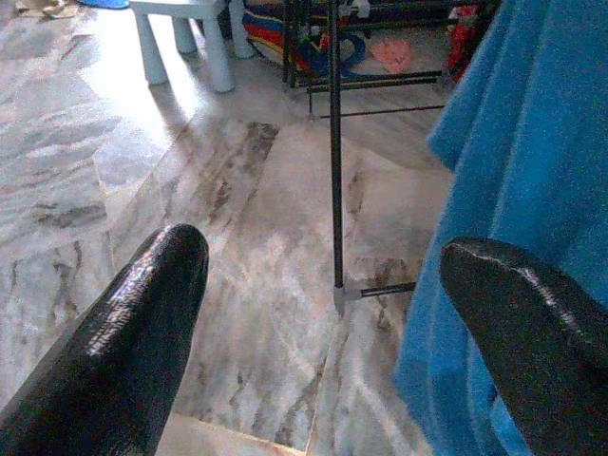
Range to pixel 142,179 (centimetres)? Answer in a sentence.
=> Looking through the camera, pixel 142,179 is about 102.6cm away.
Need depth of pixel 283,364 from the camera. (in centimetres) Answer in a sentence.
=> From the viewpoint of this photo, pixel 283,364 is 73.3cm away.
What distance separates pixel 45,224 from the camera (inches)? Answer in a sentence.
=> Seen from the camera, pixel 45,224 lies at a depth of 36.9in.
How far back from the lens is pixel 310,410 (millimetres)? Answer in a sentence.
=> Pixel 310,410 has a depth from the camera of 683mm.
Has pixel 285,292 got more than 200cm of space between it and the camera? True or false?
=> false
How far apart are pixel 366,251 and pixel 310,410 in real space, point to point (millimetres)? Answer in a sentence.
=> The Euclidean distance from pixel 366,251 to pixel 310,410 measures 364mm.
